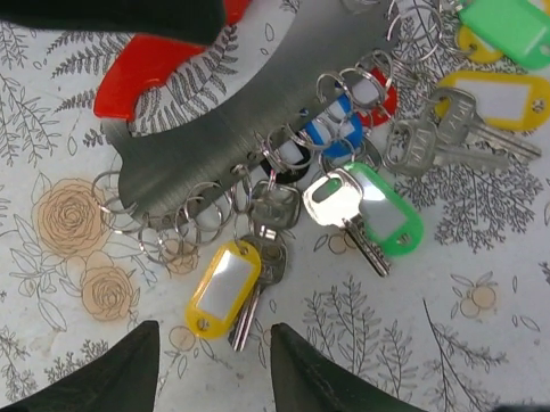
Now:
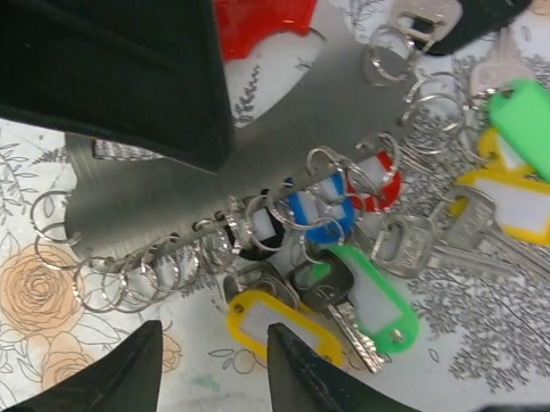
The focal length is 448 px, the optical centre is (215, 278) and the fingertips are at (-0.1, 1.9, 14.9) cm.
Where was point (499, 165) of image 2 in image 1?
[480, 53]
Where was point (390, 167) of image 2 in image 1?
[386, 80]
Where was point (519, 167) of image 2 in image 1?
[496, 52]
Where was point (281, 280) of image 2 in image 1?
[303, 198]
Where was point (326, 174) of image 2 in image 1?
[333, 98]
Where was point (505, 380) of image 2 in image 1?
[484, 240]
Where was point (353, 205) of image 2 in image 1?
[360, 119]
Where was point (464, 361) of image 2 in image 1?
[446, 228]
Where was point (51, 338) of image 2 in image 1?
[86, 257]
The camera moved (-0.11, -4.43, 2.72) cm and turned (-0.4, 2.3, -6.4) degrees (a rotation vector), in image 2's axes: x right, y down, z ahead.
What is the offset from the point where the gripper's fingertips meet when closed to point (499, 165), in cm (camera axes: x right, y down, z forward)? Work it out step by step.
Same point in image 1: (480, 53)
Lens distortion: small
With the camera's turn undone = (480, 53) rotated by (0.4, -2.3, 6.4) degrees = (480, 84)
Shift in y = 84 − 165 = -81 px
Pixels from centre = 84 − 278 = -194 px
Depth = (focal length × move down − pixels from centre × move ahead) / shift = (448 × (-4.43) − (-194) × 2.72) / (-81) = (-1984.64 − (-527.68)) / (-81) = -1456.96 / (-81) = 18.0 cm
Right of the camera ≈ 11.6 cm
Down from the camera ≈ -4.6 cm
Offset = (right, down, depth) − fingertips = (11.6, -4.6, 18.0) − (-0.1, 1.9, 14.9) = (11.7, -6.5, 3.1) cm
Between the fingers? no
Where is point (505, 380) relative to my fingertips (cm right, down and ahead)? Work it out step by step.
Same point in image 1: (484, 240)
Lens distortion: small
With the camera's turn undone = (484, 240) rotated by (0.4, -2.3, 6.4) degrees = (463, 266)
Shift in y = 266 − 380 = -114 px
Pixels from centre = 266 − 278 = -12 px
Depth = (focal length × move down − pixels from centre × move ahead) / shift = (448 × (-4.43) − (-12) × 2.72) / (-114) = (-1984.64 − (-32.64)) / (-114) = -1952 / (-114) = 17.1 cm
Right of the camera ≈ 11.2 cm
Down from the camera ≈ 4.0 cm
Offset = (right, down, depth) − fingertips = (11.2, 4.0, 17.1) − (-0.1, 1.9, 14.9) = (11.3, 2.1, 2.2) cm
Between the fingers? no
